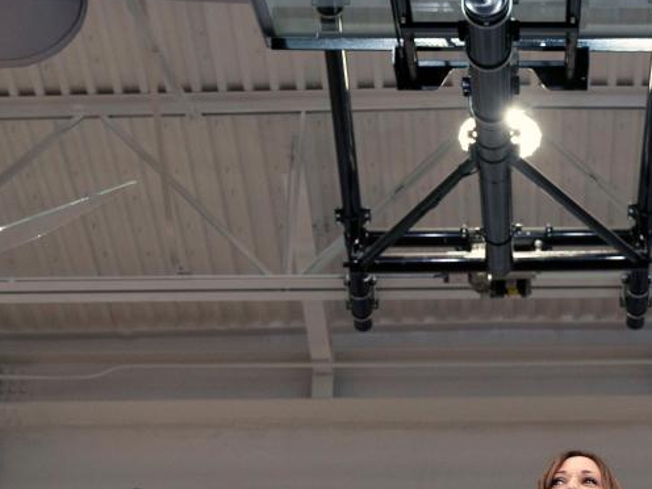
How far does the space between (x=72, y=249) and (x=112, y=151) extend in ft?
2.61

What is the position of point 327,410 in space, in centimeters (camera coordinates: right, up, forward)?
(1, -86, 818)

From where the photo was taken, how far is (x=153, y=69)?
669 centimetres

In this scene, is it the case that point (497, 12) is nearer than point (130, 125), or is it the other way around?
point (497, 12)

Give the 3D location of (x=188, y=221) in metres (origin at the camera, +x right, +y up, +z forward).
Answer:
(-0.66, 0.11, 7.83)

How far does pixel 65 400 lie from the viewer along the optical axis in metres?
8.37

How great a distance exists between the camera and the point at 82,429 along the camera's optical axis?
8463 mm

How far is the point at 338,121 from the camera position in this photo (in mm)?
4958

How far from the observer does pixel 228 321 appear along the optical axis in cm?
845

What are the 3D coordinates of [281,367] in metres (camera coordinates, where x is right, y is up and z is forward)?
(-0.23, -0.64, 8.25)

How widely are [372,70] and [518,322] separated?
1924mm

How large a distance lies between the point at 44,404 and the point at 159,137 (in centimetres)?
226

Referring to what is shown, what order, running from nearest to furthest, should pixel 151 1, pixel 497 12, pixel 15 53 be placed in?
pixel 497 12 < pixel 15 53 < pixel 151 1

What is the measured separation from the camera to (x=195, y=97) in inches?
279

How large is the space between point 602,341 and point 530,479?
0.83 meters

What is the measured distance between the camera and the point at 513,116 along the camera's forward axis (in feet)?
14.8

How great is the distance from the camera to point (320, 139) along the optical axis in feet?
24.2

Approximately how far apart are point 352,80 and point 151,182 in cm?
115

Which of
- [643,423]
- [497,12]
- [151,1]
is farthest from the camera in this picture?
[643,423]

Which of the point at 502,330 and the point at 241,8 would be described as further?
the point at 502,330

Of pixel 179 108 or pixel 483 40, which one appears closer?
pixel 483 40

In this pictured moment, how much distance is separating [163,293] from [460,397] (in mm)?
1984

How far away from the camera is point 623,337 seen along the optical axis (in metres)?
8.18
